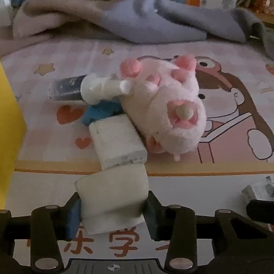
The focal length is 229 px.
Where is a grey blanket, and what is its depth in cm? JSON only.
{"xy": [145, 18], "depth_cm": 35.5}
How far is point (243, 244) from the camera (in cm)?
6.3
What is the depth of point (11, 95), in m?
0.223
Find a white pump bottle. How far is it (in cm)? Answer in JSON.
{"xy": [99, 87], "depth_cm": 21.9}
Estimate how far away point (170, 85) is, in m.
0.199
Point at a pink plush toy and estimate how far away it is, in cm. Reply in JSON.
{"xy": [165, 107], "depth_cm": 18.9}
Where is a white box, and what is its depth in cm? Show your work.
Pixel: (117, 141)
Edges: (94, 149), (139, 136)
Apparent size = √((139 - 94)² + (149 - 136)²) = 47 px
True size ≈ 4.3 cm
Depth = focal length · true size / apparent size = 229 · 4.3 / 47 = 21.0 cm
